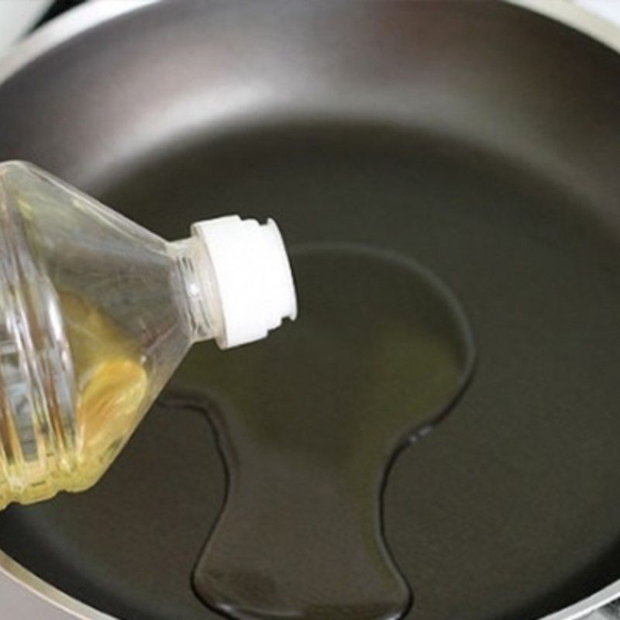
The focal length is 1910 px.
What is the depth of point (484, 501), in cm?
50.0
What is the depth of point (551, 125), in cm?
59.0
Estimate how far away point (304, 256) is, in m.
0.556
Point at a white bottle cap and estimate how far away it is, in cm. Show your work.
Pixel: (247, 277)
Opposite edges: (233, 215), (261, 338)
Size in the image = sqrt((261 - 233)^2 + (338 - 215)^2) = 126 px
Actual size ≈ 3.0 cm
Depth = focal length * actual size / size in the image = 1910 * 3.0 / 126 = 45.5 cm
